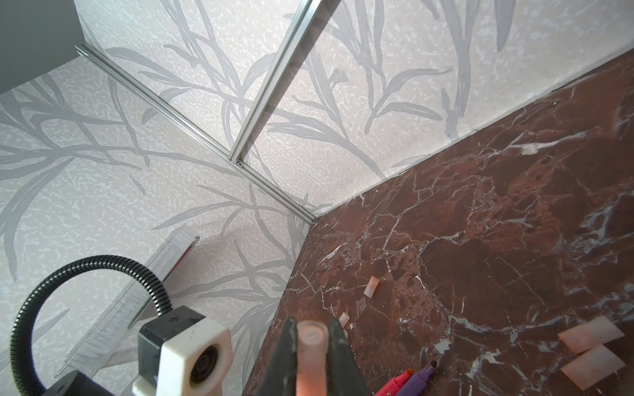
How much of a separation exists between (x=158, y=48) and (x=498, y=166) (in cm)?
85.6

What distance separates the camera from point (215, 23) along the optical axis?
523mm

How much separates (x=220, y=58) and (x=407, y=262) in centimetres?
63.5

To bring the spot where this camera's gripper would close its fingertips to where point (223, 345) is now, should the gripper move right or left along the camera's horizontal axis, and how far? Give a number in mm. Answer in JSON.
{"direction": "left", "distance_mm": 50}

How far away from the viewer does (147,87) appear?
75.9 cm

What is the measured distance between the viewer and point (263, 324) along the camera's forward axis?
74.1 cm

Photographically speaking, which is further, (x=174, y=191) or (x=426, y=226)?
(x=174, y=191)

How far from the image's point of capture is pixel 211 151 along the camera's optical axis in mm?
841

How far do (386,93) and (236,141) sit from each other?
48.8 centimetres

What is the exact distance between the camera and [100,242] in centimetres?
60.4

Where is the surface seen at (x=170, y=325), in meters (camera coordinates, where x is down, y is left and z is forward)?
(0.071, 0.083, 0.134)

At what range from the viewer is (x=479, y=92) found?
425mm

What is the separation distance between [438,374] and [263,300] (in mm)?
610

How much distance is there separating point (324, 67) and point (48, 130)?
77.4cm

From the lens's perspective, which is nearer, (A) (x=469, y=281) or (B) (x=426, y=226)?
(A) (x=469, y=281)

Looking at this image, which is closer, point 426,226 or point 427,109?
point 426,226

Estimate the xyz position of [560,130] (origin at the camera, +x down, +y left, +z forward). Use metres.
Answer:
(-0.091, -0.349, 0.309)

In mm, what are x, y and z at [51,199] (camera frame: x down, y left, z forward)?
(-2, 669, 579)

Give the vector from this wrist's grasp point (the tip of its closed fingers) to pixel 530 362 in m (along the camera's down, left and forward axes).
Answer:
(0.094, -0.212, 0.117)

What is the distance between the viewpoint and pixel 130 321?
1.666ft

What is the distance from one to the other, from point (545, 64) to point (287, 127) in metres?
0.544

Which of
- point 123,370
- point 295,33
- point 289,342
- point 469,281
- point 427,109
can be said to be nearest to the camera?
point 289,342

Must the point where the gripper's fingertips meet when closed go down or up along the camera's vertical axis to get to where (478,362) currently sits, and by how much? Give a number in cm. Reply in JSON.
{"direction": "down", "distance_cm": 11.5}

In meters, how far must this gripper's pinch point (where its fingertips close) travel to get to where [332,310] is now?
0.438

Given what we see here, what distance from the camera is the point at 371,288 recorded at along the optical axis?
0.420 m

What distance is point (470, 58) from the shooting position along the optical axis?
397 mm

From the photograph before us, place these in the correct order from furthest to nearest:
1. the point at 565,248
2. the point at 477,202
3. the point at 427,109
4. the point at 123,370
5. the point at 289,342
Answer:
1. the point at 123,370
2. the point at 427,109
3. the point at 477,202
4. the point at 565,248
5. the point at 289,342
